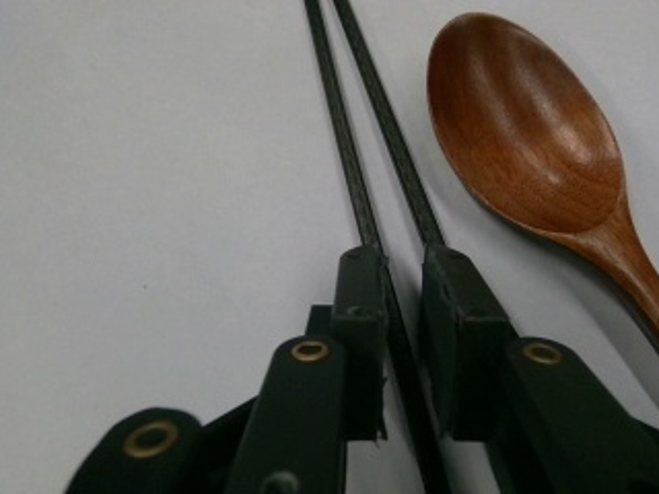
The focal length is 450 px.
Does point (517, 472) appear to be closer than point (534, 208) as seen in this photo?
Yes

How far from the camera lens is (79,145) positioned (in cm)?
14.0

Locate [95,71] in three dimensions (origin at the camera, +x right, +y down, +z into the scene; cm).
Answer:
(-7.6, -5.7, 14.9)

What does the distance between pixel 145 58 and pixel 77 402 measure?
0.106 metres

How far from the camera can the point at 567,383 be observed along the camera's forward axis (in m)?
0.058

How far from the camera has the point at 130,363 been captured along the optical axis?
0.373 ft

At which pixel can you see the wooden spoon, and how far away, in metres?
(526, 124), 0.115 metres

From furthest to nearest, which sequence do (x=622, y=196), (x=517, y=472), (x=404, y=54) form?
(x=404, y=54) → (x=622, y=196) → (x=517, y=472)

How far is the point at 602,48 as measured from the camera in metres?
0.130

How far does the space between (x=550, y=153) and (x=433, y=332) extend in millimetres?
65

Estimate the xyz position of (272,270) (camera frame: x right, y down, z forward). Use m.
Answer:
(-0.015, 0.006, 0.118)

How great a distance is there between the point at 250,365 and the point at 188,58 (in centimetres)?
10.0

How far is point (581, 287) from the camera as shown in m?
0.107

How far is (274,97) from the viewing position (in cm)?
13.7

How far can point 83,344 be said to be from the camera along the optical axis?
117 mm

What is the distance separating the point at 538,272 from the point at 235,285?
77 millimetres

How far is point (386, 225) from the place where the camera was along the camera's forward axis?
0.118 meters
